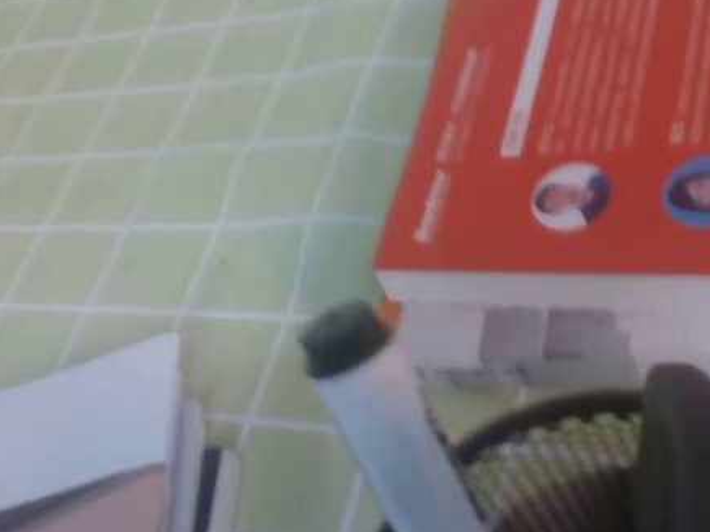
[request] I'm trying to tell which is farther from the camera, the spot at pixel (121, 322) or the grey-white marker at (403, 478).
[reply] The spot at pixel (121, 322).
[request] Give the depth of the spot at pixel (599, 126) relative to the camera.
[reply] 30.3 centimeters.
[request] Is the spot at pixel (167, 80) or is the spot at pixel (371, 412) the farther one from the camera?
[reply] The spot at pixel (167, 80).
